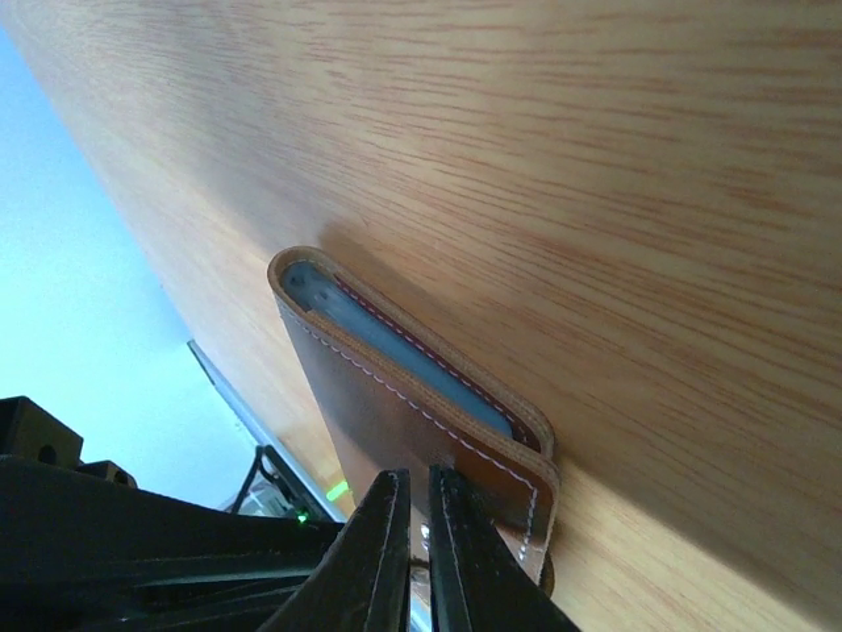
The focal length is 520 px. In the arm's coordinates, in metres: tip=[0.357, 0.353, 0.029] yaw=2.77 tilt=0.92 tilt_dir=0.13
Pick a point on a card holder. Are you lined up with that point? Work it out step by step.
Card holder: at (404, 402)
Spot straight below the gripper: (442, 477)
Error right in the picture ≈ -0.011 m
Error up in the picture ≈ 0.014 m
Picture right, in the arm's axes = (cos(yaw), sin(yaw)) = (cos(2.77), sin(2.77)) = (-0.932, 0.363)
Picture up, in the arm's axes = (-sin(yaw), cos(yaw)) = (-0.363, -0.932)
Move = error right * picture right + error up * picture up = -0.011 * (-0.932, 0.363) + 0.014 * (-0.363, -0.932) = (0.005, -0.017) m
New position = tip + move = (0.357, 0.353) + (0.005, -0.017) = (0.362, 0.336) m
Distance to move = sqrt(0.005^2 + (-0.017)^2) = 0.018 m
Lined up (within 0.02 m)? 0.018 < 0.02, so yes
